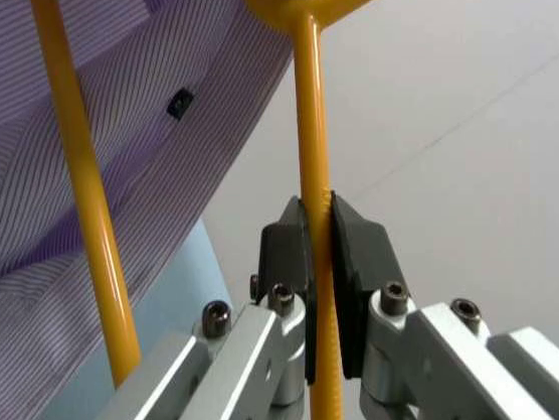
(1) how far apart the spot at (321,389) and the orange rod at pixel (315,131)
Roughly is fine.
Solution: 7 centimeters.
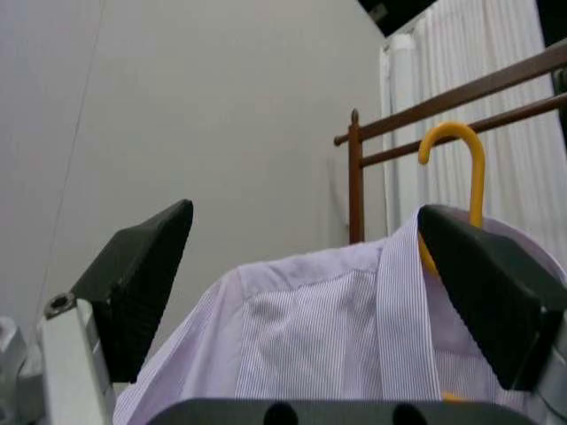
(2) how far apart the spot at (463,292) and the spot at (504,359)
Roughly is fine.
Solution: 2 centimeters.
